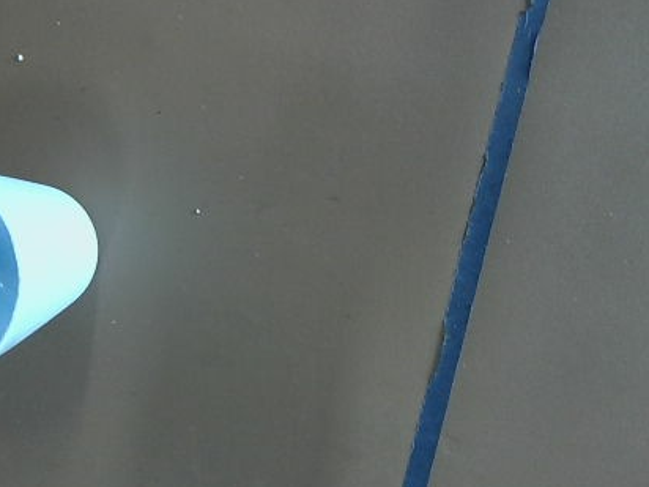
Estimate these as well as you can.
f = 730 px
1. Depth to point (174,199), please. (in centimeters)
31.6 centimeters
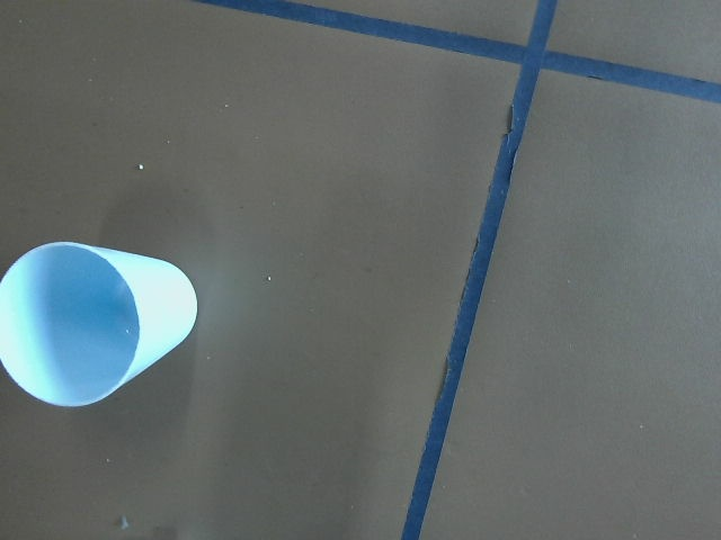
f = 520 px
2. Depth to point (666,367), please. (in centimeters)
28.7 centimeters
